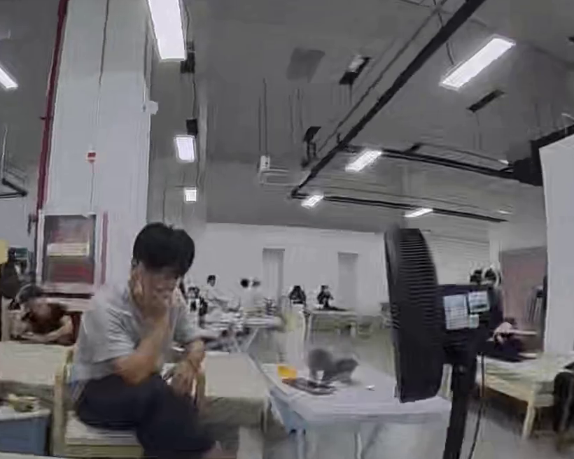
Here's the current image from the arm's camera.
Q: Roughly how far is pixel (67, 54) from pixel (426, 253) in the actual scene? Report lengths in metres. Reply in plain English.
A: Approximately 4.81 m.
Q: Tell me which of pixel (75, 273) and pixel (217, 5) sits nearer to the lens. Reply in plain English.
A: The nearer one is pixel (75, 273).
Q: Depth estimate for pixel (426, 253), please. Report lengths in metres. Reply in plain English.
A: 0.71 m from the camera.
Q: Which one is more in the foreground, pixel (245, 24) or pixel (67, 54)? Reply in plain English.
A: Pixel (67, 54) is closer to the camera.
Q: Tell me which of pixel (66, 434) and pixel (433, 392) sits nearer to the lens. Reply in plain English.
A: I'd say pixel (433, 392).
